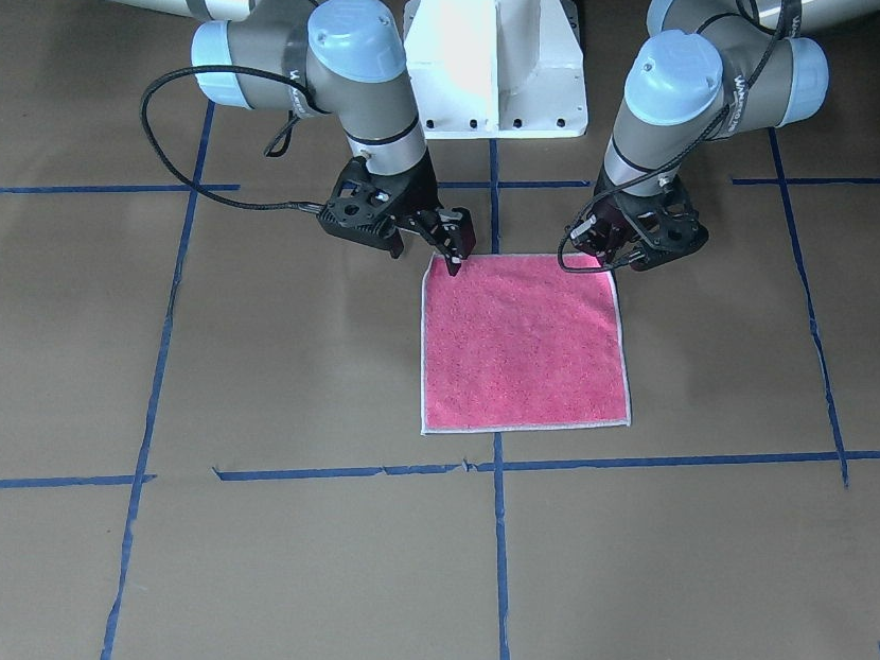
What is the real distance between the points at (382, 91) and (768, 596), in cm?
63.7
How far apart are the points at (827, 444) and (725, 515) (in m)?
0.159
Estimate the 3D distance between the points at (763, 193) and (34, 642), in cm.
100.7
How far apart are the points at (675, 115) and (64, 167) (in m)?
0.830
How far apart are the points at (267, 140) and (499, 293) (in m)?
0.403
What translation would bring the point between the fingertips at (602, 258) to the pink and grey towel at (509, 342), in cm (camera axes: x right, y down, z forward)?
-11.7, 10.8, -3.4
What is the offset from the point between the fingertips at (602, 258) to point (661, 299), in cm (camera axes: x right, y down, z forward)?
7.4, 5.2, 0.2
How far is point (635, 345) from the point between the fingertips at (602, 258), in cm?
12.0
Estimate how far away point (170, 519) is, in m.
0.793
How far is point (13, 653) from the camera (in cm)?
73.4
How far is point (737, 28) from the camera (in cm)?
69.7
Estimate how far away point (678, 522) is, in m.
0.817
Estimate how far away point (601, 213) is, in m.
0.796
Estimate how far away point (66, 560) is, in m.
0.776
